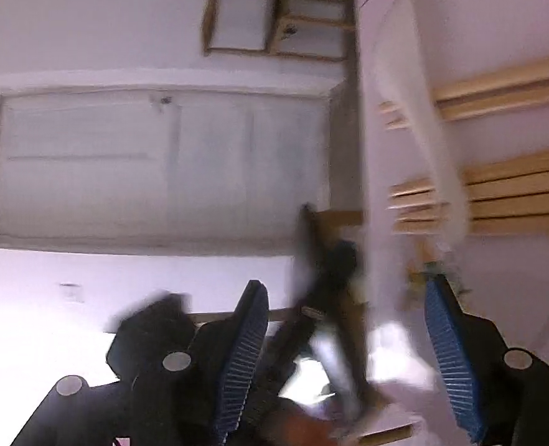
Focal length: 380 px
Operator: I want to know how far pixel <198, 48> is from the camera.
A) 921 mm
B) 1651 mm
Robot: B
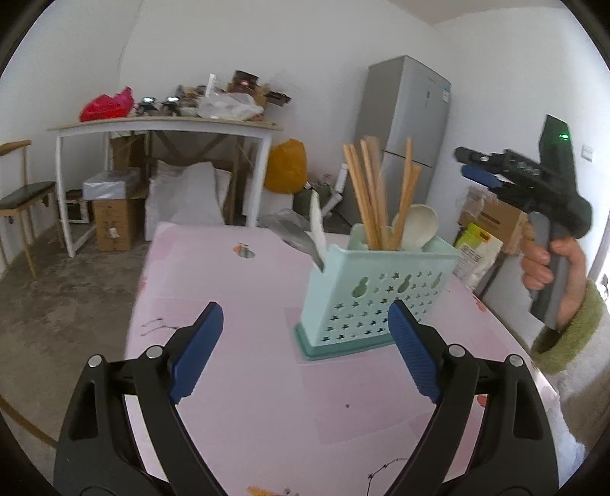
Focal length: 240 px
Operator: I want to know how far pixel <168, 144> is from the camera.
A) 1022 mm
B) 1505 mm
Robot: B
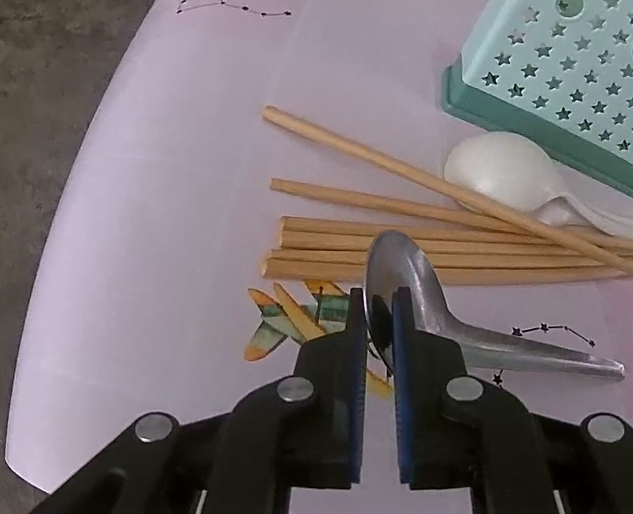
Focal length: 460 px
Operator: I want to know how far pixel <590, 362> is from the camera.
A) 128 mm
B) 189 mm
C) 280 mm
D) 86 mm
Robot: B
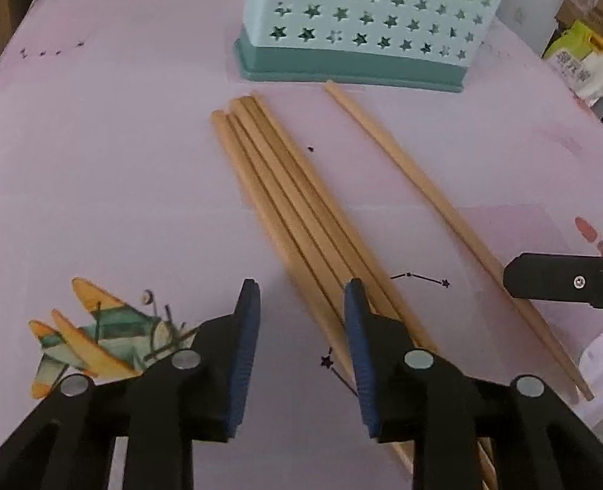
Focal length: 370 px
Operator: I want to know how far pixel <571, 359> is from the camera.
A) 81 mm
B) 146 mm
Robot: B
